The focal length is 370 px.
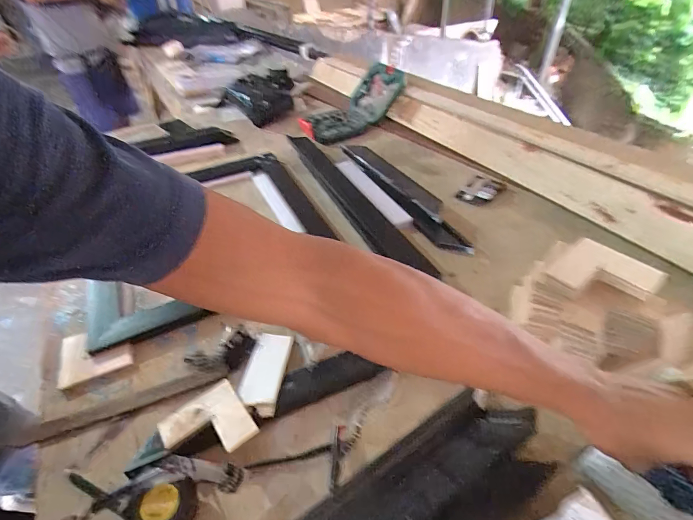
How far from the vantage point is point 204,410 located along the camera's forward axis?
1.442 feet

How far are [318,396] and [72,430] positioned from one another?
30.6 centimetres

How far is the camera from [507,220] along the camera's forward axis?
0.70 metres

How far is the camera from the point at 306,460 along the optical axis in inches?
16.52

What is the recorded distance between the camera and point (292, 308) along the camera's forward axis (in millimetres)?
234

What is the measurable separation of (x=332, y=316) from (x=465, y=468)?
0.24 metres

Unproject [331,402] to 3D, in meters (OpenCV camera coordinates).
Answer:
(-0.018, 0.179, 0.466)

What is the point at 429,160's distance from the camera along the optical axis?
91.5cm

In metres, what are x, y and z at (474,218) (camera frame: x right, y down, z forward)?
(0.252, -0.082, 0.733)

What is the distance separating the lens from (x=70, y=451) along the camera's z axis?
0.44 meters

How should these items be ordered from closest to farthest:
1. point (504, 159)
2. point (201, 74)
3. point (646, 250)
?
point (646, 250)
point (504, 159)
point (201, 74)

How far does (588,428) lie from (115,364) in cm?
56.4

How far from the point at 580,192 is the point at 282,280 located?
0.66 metres

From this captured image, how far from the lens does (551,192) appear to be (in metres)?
0.72

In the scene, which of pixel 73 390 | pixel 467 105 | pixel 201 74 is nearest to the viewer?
pixel 73 390

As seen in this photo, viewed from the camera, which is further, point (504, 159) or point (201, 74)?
point (201, 74)

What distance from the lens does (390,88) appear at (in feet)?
3.34

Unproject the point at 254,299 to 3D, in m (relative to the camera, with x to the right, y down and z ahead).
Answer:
(-0.055, 0.024, 0.222)

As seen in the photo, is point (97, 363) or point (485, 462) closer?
point (485, 462)

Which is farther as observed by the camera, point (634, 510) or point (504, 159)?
point (504, 159)

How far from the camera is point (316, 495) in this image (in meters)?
0.39

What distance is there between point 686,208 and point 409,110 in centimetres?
65.9

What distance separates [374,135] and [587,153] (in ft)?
1.73
